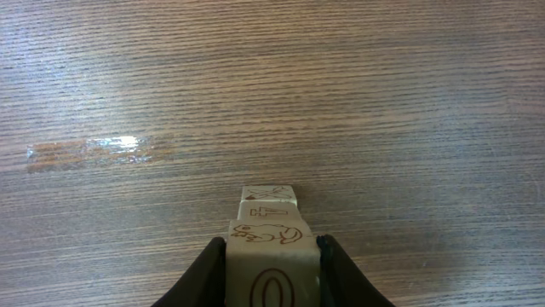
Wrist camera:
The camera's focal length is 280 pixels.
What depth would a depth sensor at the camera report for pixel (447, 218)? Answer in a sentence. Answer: Pixel (447, 218) sits about 0.187 m away.
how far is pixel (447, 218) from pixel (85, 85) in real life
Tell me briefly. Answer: Straight line: 0.248 m.
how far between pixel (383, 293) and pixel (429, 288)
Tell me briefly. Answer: Approximately 0.034 m.
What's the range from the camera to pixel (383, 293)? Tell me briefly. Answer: Close to 0.194 m.
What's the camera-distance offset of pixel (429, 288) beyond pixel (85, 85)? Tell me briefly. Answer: 0.031 m.
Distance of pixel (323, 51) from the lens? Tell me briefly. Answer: Somewhere near 0.167 m.
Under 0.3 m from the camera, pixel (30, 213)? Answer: Yes.
